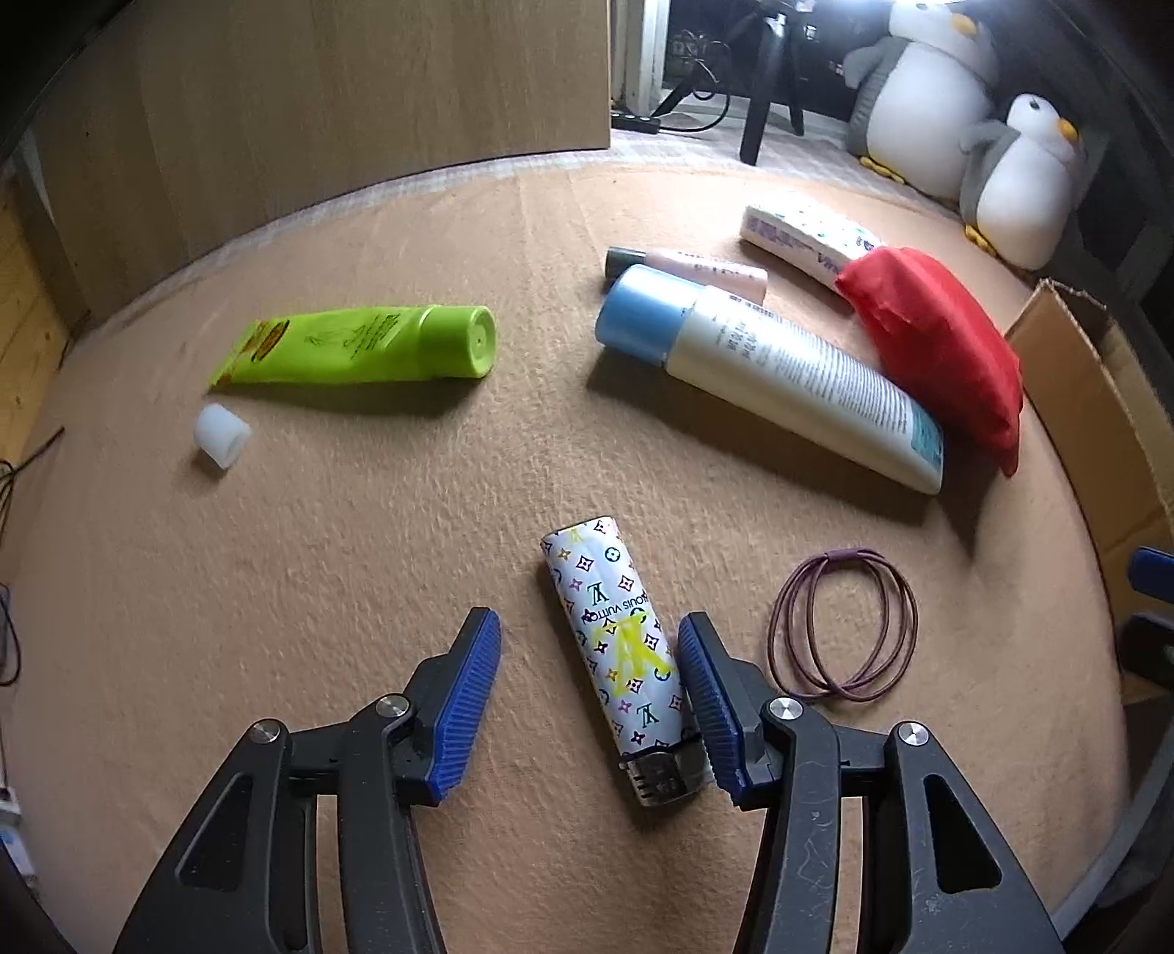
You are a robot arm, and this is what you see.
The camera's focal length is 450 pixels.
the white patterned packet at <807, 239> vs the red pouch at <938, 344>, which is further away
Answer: The white patterned packet
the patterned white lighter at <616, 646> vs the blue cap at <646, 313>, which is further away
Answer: The blue cap
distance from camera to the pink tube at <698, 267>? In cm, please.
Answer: 17 centimetres
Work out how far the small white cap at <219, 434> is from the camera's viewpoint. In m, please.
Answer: 0.14 metres
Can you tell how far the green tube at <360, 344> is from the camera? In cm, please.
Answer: 15 centimetres
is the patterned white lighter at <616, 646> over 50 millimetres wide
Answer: No
